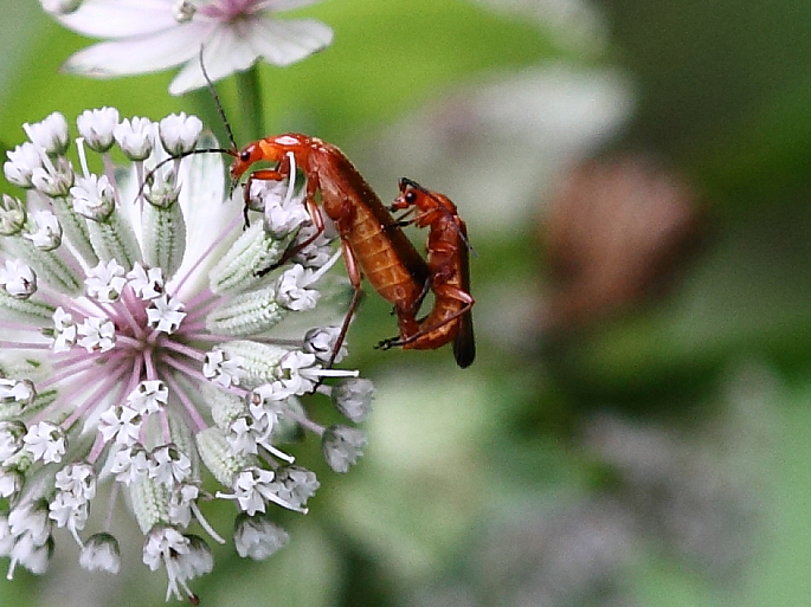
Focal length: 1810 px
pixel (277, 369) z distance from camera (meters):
0.070
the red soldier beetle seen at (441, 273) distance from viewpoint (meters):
0.073
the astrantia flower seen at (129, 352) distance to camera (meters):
0.073
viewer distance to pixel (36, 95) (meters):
0.089
